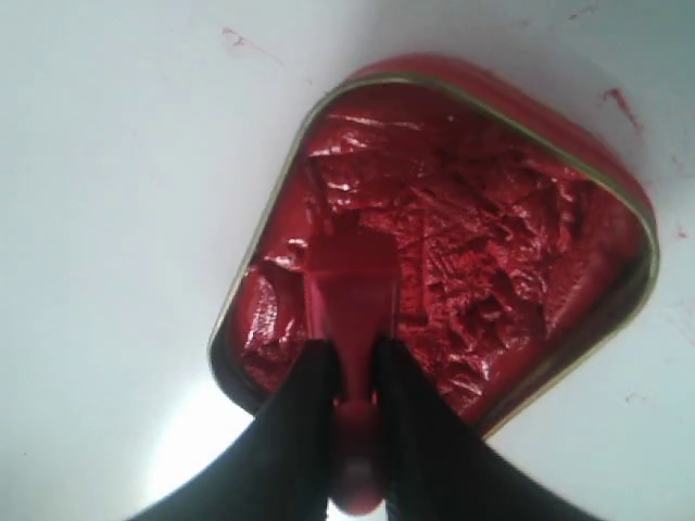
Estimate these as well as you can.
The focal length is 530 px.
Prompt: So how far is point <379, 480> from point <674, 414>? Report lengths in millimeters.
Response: 104 mm

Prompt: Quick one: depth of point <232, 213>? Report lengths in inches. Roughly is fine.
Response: 7 in

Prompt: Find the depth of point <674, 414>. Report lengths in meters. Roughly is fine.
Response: 0.15 m

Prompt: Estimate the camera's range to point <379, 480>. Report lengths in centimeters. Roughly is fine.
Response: 10 cm

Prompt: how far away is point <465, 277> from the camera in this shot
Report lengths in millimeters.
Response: 149 mm

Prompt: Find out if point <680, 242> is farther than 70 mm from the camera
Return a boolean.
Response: True

